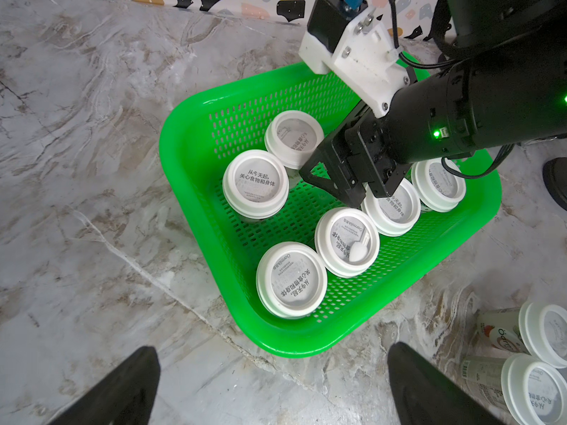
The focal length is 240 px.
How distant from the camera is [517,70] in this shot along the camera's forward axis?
0.135 metres

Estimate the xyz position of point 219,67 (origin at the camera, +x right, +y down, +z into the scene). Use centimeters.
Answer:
(-10.6, -22.0, 39.2)

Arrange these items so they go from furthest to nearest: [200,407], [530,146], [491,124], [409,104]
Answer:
1. [530,146]
2. [200,407]
3. [409,104]
4. [491,124]

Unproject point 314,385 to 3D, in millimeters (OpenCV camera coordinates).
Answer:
(36, 192, 277)

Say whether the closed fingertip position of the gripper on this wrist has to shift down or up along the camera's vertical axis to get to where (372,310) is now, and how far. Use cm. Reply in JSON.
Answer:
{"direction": "down", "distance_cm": 3.1}

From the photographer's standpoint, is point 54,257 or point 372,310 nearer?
point 372,310

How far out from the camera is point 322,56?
0.642 ft

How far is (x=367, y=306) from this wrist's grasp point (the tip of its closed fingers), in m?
0.155

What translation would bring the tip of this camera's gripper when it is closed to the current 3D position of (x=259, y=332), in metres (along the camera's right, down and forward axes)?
(-0.016, 0.040, 0.100)

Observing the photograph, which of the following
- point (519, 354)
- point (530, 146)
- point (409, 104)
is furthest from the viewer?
point (530, 146)

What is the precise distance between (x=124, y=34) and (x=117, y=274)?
0.346 meters

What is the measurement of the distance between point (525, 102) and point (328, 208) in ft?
0.755

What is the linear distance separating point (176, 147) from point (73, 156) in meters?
0.174

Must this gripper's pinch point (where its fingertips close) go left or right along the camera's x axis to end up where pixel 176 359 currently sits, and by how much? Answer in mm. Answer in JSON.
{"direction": "left", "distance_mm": 114}

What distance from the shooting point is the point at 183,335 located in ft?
0.851

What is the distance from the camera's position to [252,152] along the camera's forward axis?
257 millimetres

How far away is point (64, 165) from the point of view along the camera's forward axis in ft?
0.937

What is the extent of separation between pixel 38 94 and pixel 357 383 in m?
0.539

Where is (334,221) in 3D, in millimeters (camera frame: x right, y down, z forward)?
(54, 9, 259)

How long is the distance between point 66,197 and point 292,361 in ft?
1.075

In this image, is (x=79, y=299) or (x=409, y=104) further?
(x=79, y=299)

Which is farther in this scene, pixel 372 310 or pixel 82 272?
pixel 82 272

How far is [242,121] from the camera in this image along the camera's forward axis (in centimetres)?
29.6

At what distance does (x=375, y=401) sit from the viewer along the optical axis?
289 millimetres

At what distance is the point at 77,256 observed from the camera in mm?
258

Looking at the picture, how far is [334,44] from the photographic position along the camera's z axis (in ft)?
0.628

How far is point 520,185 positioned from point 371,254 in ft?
1.410
